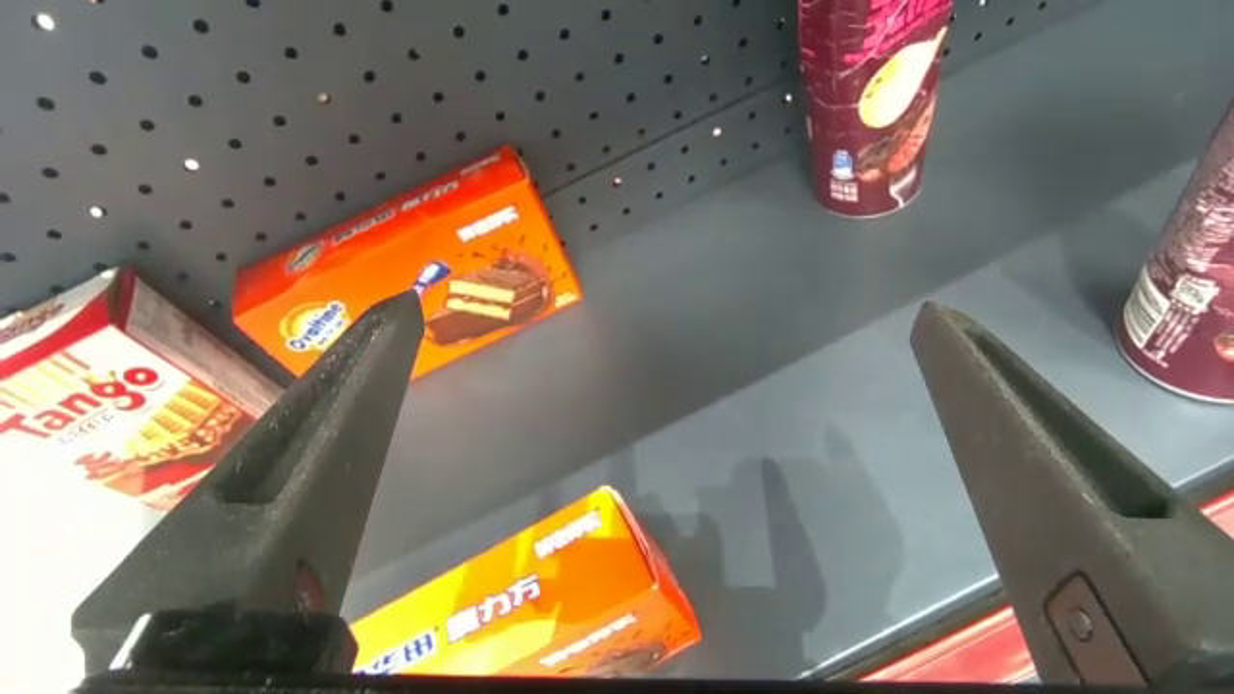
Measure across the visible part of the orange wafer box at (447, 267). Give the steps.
True size ≈ 18.0 cm
Opposite edges: (269, 351), (549, 221)
Apparent size = √((549 − 269)² + (351 − 221)²) = 309 px
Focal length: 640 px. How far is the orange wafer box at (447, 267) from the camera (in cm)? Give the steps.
Depth = focal length × true size ÷ apparent size = 640 × 18.0 ÷ 309 = 37.3 cm
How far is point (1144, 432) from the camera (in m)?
0.289
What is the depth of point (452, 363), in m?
0.425
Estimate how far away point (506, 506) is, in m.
0.349
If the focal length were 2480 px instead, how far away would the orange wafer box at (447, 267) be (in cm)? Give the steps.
Depth = focal length × true size ÷ apparent size = 2480 × 18.0 ÷ 309 = 144.5 cm
